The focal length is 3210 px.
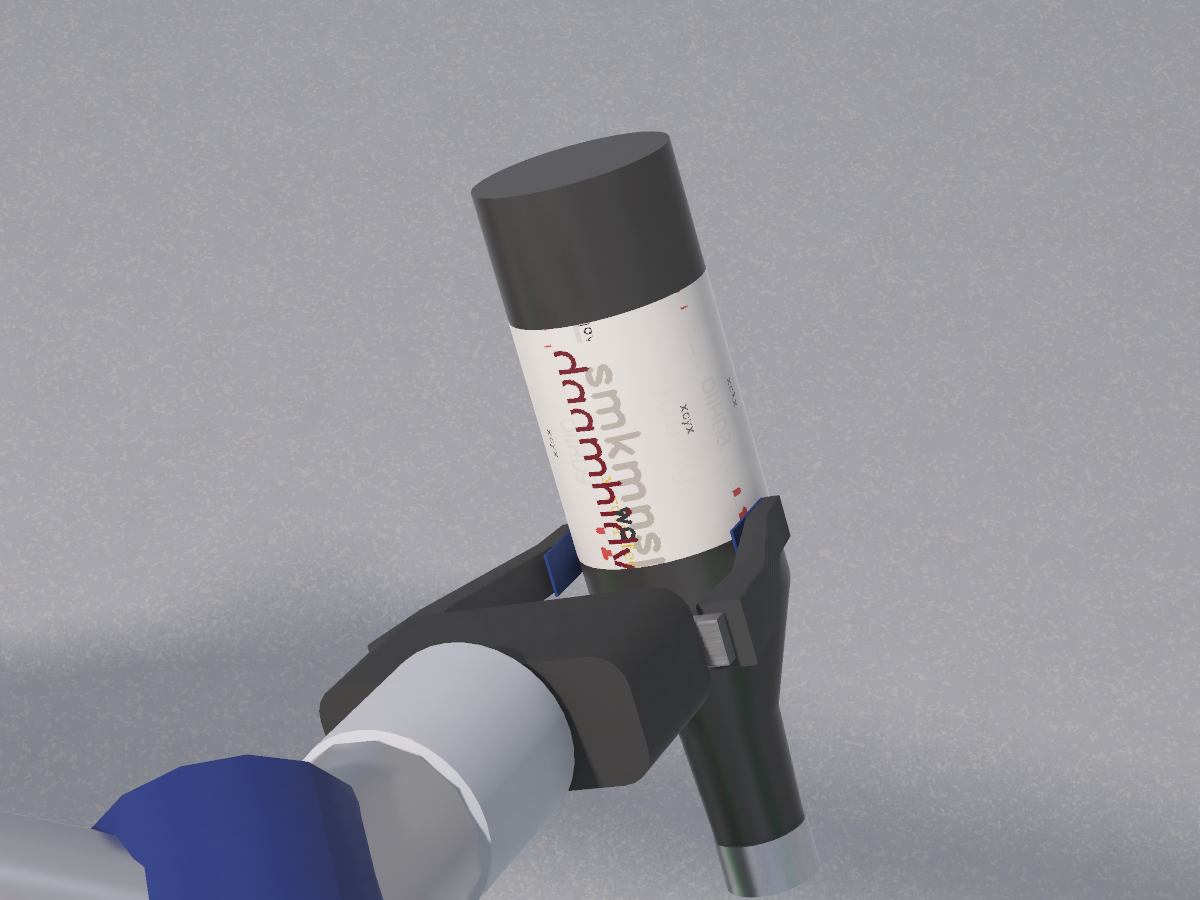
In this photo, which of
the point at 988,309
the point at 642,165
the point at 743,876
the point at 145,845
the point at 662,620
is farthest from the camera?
the point at 988,309

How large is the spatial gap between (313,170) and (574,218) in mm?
1915

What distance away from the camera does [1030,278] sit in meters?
2.725

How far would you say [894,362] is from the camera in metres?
2.650

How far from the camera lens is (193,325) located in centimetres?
265.9

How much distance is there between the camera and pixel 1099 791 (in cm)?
234.6

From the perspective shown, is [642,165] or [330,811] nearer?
[330,811]

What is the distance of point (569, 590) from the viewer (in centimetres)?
246.8

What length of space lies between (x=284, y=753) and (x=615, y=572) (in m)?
1.442

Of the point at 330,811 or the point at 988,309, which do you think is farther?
the point at 988,309

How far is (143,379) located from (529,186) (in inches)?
68.26

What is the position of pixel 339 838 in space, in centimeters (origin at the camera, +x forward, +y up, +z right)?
(72.9, -8.8, -5.9)

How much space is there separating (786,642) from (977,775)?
0.184m

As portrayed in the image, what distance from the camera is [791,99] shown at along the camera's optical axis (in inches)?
113.36

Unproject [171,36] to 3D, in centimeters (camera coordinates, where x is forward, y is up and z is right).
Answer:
(291.8, 37.6, -38.9)

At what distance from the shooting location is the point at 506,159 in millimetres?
2813

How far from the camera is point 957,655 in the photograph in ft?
7.981

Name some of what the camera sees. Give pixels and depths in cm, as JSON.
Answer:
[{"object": "bottle", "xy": [650, 444], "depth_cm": 92.3}]
